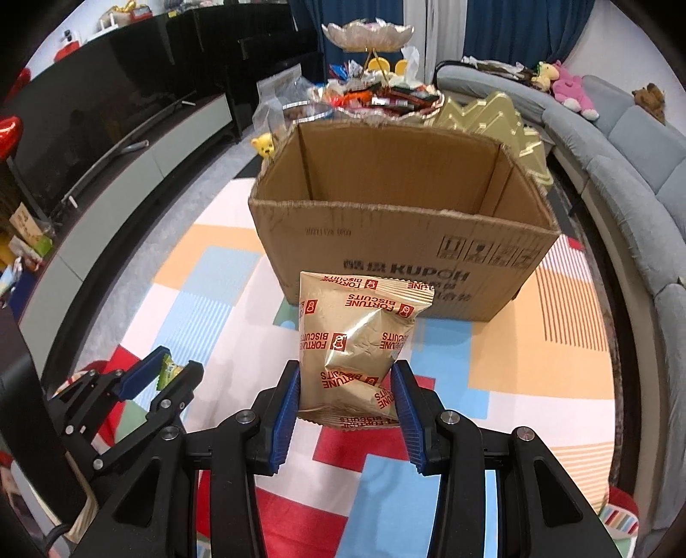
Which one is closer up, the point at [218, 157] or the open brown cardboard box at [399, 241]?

the open brown cardboard box at [399, 241]

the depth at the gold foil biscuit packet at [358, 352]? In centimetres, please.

10.9 centimetres, roughly.

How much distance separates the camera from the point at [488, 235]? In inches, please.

I'd say 6.2 inches.

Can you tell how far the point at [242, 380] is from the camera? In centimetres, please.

25.3 centimetres from the camera.

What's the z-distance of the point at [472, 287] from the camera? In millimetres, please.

Looks like 216 millimetres.

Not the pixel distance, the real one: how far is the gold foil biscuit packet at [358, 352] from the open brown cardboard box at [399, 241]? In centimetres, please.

Roughly 10.0 centimetres.

